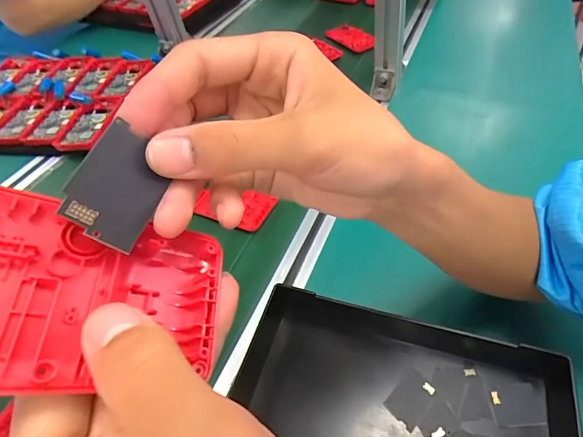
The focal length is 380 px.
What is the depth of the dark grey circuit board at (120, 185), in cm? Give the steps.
Endpoints: (147, 139), (85, 234)
Actual size ≈ 4.2 cm
Size in pixels = √((147 − 85)² + (234 − 139)²) = 113 px
Distance = focal length × actual size / size in pixels = 380 × 4.2 / 113 = 14.1 cm
